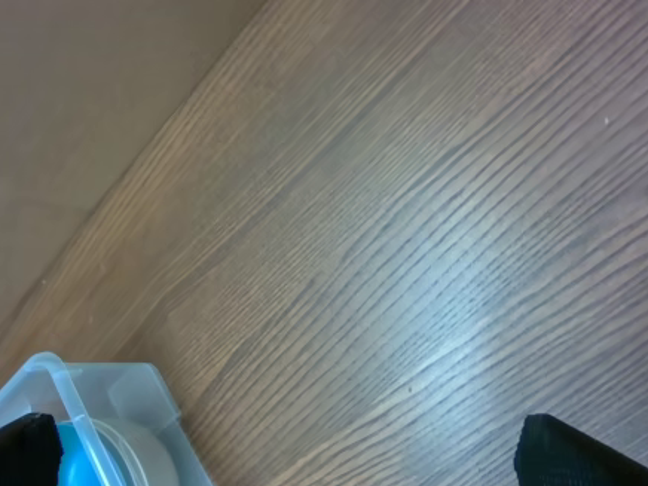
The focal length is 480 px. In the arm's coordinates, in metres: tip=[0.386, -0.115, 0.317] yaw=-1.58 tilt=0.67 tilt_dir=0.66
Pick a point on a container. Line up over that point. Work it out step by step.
Container: pixel (104, 400)
Where the gripper would land: (459, 339)
Error right in the picture ≈ -0.328 m
Error up in the picture ≈ -0.070 m
Picture right, in the arm's axes = (cos(yaw), sin(yaw)) = (cos(-1.58), sin(-1.58)) = (-0.009, -1.000)
Picture up, in the arm's axes = (-sin(yaw), cos(yaw)) = (1.000, -0.009)
Move = error right × picture right + error up × picture up = -0.328 × (-0.009, -1.000) + (-0.070) × (1.000, -0.009) = (-0.067, 0.329) m
New position = tip + move = (0.386, -0.115) + (-0.067, 0.329) = (0.319, 0.214) m
Length of the move = √((-0.067)² + 0.329²) = 0.336 m
Lined up to begin with (within 0.02 m)? 0.336 ≥ 0.02, so no
